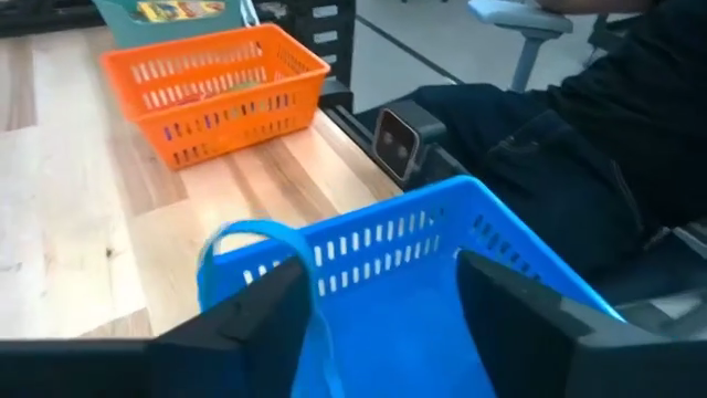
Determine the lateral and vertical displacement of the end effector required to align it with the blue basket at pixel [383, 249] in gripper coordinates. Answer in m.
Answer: Right 0.005 m, then down 0.038 m
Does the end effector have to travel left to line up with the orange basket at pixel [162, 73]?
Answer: Yes
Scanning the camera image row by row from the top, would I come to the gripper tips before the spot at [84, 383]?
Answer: Yes
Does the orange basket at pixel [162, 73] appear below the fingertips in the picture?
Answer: No
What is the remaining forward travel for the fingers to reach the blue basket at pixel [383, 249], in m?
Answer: About 0.084 m
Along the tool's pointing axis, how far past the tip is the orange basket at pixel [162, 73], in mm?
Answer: About 238 mm
